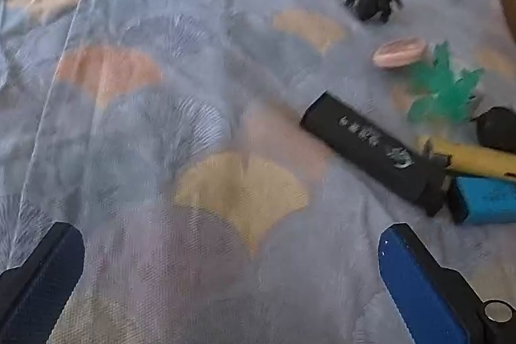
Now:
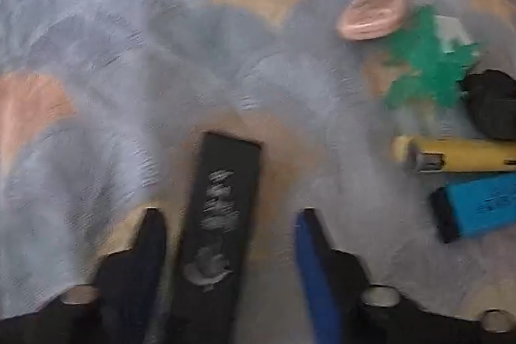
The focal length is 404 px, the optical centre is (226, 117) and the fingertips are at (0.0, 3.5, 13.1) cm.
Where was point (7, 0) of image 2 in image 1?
out of view
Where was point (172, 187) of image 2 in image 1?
[242, 145]
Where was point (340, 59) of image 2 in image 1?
[371, 83]
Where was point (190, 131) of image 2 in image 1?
[256, 110]
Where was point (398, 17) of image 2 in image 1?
[421, 52]
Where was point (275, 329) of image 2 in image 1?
[317, 263]
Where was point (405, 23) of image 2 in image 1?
[426, 60]
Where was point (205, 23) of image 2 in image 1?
[268, 40]
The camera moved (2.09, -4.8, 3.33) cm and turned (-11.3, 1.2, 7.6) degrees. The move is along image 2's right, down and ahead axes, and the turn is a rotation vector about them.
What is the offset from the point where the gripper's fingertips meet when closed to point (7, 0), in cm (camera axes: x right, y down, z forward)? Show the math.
Match in image 1: out of view, so can't triangulate
Estimated depth ~ 18.0 cm
Right of the camera ~ -11.3 cm
Down from the camera ~ -6.0 cm
From the fingertips = (right, down, depth) - fingertips = (-11.3, -6.0, 18.0) - (0.0, 3.5, 13.1) = (-11.3, -9.5, 4.9) cm
Between the fingers? no
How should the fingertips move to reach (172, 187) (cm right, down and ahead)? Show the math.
Match in image 1: (242, 145)
Lens distortion: small
Corrected for the turn = (242, 145) rotated by (11.3, -1.2, -7.6) degrees = (232, 63)
Shift in y = 63 - 187 = -124 px
Pixels from centre = 63 - 117 = -54 px
Depth = (focal length * move down - pixels from centre * move ahead) / shift = (404 * (-4.8) - (-54) * 3.33) / (-124) = (-1939.2 - (-179.82)) / (-124) = -1759.38 / (-124) = 14.2 cm
Right of the camera = (x - centre x) * depth / focal length = (172 - 226) * 14.2 / 404 = -1.9 cm
Down from the camera = (y - centre y) * depth / focal length = (187 - 117) * 14.2 / 404 = 2.5 cm
From the fingertips = (right, down, depth) - fingertips = (-1.9, 2.5, 14.2) - (0.0, 3.5, 13.1) = (-1.9, -1.0, 1.1) cm
Between the fingers? maybe
